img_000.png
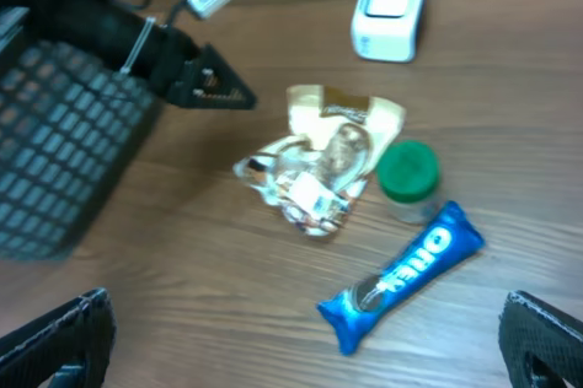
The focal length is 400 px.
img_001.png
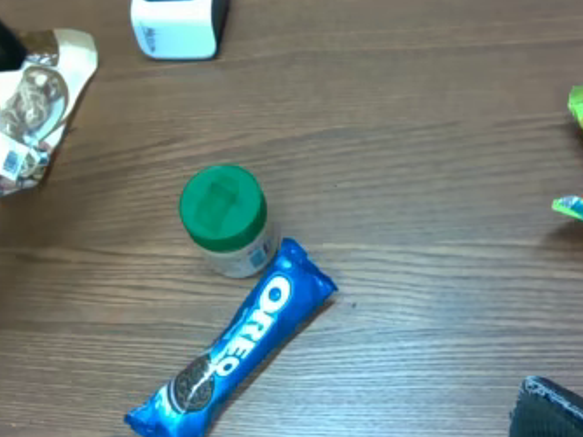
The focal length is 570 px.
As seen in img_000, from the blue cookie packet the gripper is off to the left.
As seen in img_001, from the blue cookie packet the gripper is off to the right.
